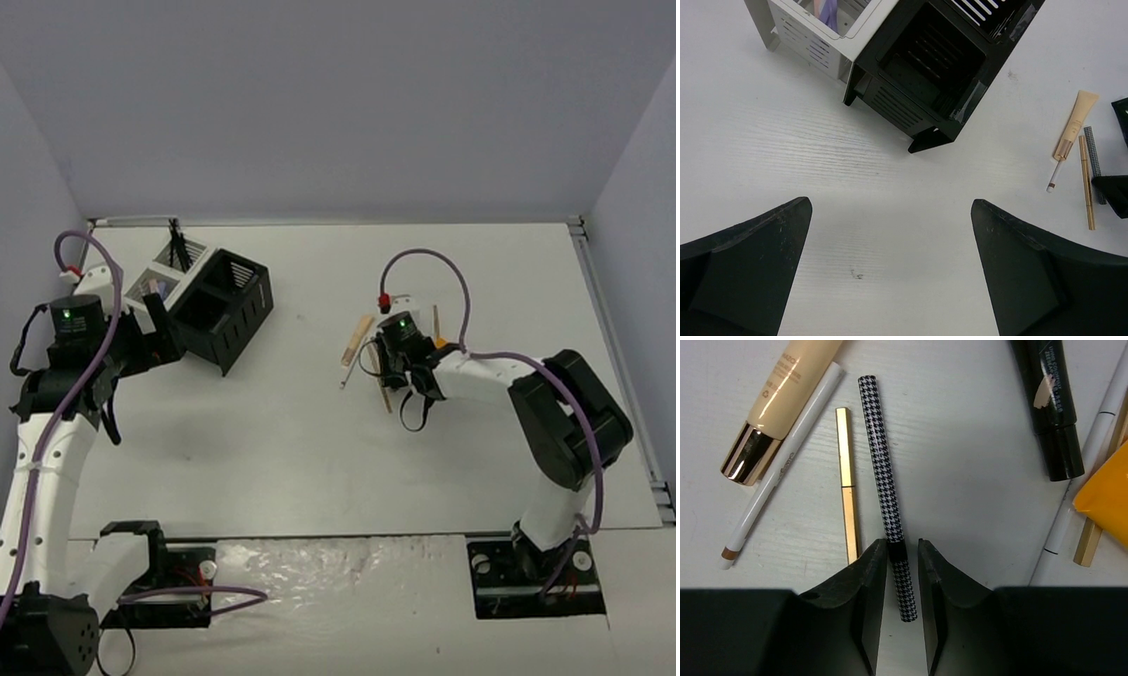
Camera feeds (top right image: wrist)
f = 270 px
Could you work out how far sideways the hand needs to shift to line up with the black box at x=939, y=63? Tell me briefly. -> Looks like 46 millimeters to the right.
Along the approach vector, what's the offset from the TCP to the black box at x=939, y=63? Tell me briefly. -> About 203 millimeters along the axis.
